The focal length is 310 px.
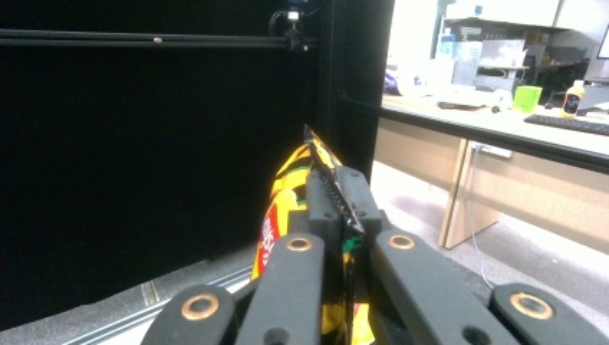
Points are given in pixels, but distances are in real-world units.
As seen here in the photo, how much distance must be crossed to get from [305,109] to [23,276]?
1.221 metres

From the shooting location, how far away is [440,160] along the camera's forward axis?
1.652 meters

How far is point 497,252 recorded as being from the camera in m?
1.717

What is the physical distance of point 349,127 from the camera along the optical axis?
139.1 cm

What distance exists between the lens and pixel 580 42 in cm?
448.9

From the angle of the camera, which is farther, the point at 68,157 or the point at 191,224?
the point at 191,224

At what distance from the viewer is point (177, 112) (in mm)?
1155

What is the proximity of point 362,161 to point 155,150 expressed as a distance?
2.771 feet

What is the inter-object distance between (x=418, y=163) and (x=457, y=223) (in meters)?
0.385

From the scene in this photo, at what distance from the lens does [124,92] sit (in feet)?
3.404

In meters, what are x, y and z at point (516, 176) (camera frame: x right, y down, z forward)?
(0.940, 0.015, 1.372)

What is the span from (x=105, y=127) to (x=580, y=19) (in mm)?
6078

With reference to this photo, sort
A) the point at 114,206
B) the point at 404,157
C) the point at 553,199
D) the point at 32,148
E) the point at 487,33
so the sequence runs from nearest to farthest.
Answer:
the point at 32,148, the point at 114,206, the point at 553,199, the point at 404,157, the point at 487,33

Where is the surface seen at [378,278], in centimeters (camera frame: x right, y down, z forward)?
(1.7, 2.4, 7.1)

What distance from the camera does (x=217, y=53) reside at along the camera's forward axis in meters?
1.168

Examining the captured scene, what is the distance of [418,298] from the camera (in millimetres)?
54

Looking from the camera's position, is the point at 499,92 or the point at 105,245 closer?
the point at 105,245

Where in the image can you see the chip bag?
(287, 194)
